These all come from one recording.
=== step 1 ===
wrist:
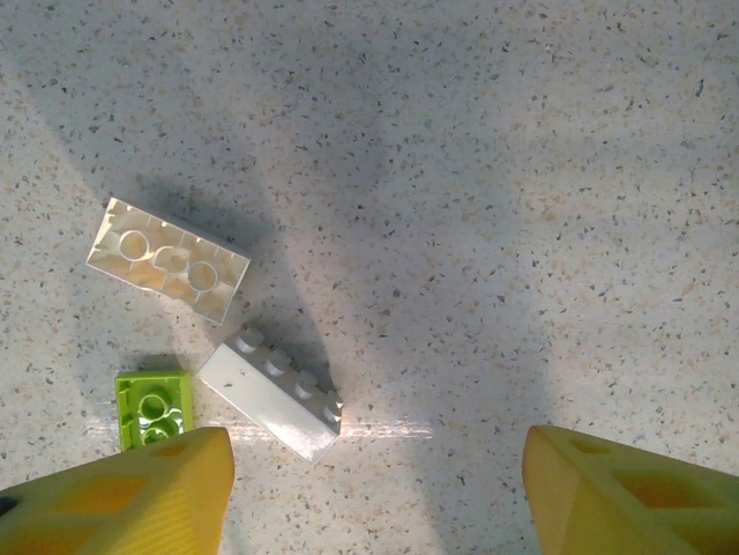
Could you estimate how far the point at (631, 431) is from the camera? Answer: 224 mm.
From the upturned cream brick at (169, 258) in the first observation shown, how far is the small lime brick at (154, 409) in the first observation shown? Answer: 75 mm.
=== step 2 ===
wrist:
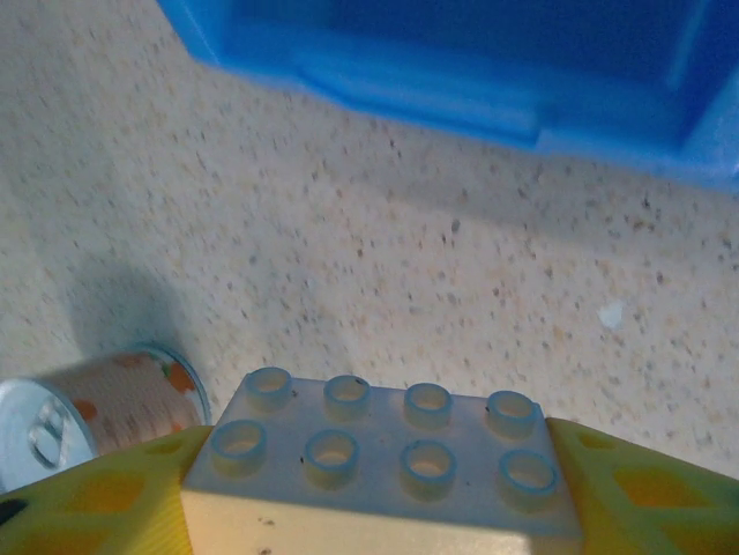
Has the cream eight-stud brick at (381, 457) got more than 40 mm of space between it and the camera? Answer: Yes.
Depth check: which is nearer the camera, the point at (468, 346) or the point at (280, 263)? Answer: The point at (468, 346).
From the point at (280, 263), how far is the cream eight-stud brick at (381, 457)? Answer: 140 mm.
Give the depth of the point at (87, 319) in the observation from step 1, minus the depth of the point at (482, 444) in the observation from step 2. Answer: 137 mm.
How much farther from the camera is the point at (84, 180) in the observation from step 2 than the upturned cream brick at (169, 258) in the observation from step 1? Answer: 52 mm.
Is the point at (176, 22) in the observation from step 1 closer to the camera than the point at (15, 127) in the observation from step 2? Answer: Yes.
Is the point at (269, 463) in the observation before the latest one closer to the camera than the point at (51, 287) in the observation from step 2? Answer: Yes.
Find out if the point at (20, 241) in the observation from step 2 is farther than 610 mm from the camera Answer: No.
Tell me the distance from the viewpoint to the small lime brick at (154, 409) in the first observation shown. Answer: 212 mm.
